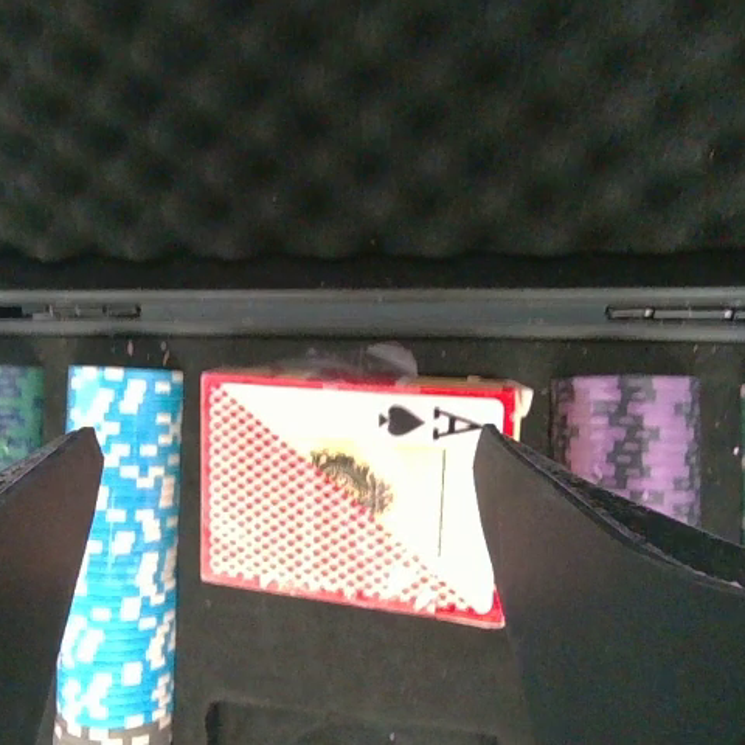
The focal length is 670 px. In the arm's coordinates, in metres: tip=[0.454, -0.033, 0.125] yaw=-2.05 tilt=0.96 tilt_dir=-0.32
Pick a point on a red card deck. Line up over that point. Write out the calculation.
Red card deck: pixel (342, 523)
Where the gripper would land: (323, 438)
Gap right in the image: about 0.005 m
Gap up in the image: about -0.025 m
Image right, in the arm's axes = (cos(yaw), sin(yaw)) = (cos(-2.05), sin(-2.05)) = (-0.461, -0.887)
Image up, in the arm's axes = (-sin(yaw), cos(yaw)) = (0.887, -0.461)
Move = gap right * image right + gap up * image up = 0.005 * (-0.461, -0.887) + (-0.025) * (0.887, -0.461) = (-0.024, 0.007) m
New position = tip + move = (0.454, -0.033) + (-0.024, 0.007) = (0.430, -0.026) m
Length of the move = sqrt((-0.024)^2 + 0.007^2) = 0.025 m
Lined up before the move (within 0.02 m)? 0.025 >= 0.02, so no
